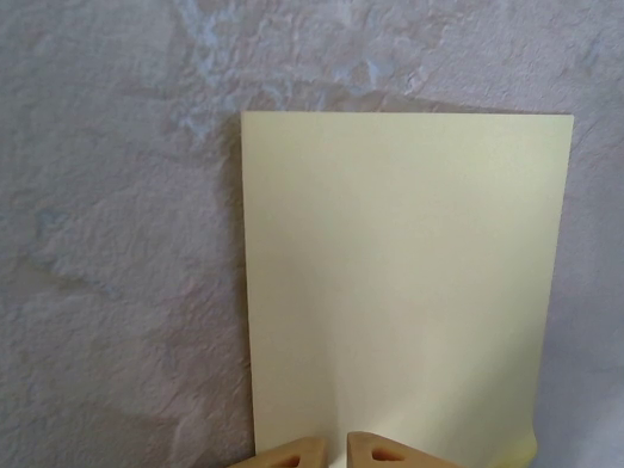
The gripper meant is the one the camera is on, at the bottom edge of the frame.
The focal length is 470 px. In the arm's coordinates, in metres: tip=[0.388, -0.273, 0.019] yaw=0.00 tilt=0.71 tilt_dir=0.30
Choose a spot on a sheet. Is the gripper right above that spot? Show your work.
Sheet: at (405, 275)
Going straight down, the gripper lands at: (330, 452)
Offset right in the image: about 0.017 m
Offset up in the image: about 0.034 m
Image right, in the arm's axes = (cos(yaw), sin(yaw)) = (cos(0.00), sin(0.00)) = (1.000, 0.000)
Image up, in the arm's axes = (-sin(yaw), cos(yaw)) = (0.000, 1.000)
Move = offset right * image right + offset up * image up = 0.017 * (1.000, 0.000) + 0.034 * (0.000, 1.000) = (0.017, 0.034) m
Target = tip + move = (0.388, -0.273) + (0.017, 0.034) = (0.405, -0.239) m
Length of the move = sqrt(0.017^2 + 0.034^2) = 0.038 m
Lined up (within 0.02 m)? 0.038 >= 0.02, so no
